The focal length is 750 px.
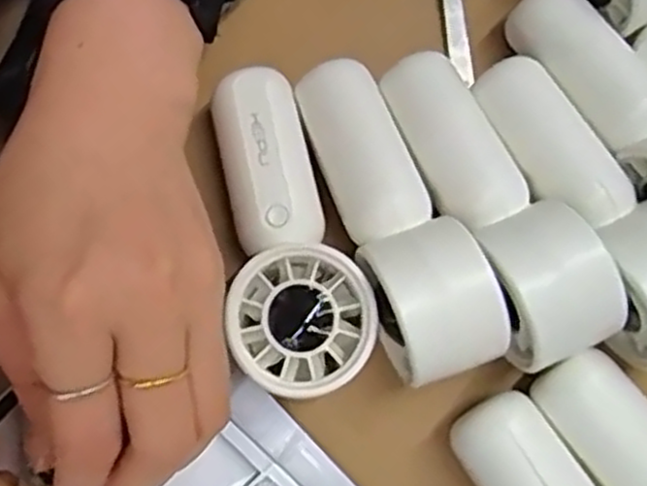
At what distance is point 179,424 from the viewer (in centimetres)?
19.9

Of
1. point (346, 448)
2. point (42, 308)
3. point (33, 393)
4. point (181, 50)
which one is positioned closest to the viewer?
point (42, 308)

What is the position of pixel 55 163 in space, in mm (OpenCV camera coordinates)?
(-76, -23, 206)

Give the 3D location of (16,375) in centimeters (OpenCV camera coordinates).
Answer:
(-8.8, 3.8, 21.3)

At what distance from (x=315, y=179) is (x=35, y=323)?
111mm

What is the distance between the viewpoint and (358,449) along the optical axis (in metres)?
0.26

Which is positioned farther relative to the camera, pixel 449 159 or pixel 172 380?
pixel 449 159

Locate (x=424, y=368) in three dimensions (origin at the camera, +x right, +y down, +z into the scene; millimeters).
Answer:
(29, 37, 232)

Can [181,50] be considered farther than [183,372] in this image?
Yes

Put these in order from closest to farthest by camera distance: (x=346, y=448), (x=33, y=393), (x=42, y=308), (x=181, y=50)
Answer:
1. (x=42, y=308)
2. (x=33, y=393)
3. (x=181, y=50)
4. (x=346, y=448)

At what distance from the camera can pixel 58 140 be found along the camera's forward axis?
0.21 meters

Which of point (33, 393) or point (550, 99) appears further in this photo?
point (550, 99)

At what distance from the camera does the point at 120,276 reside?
187 mm

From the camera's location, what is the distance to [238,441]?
24.9cm

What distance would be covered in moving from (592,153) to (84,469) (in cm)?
19.0

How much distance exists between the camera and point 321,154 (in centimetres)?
26.1

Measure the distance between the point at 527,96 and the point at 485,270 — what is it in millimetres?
74

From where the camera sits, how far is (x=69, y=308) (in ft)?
0.59

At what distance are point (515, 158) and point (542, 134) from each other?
1.5cm

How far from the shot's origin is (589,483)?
9.62 inches

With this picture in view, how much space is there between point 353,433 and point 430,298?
0.07 m

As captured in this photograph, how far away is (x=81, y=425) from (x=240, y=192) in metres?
0.09

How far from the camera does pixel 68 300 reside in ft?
0.59
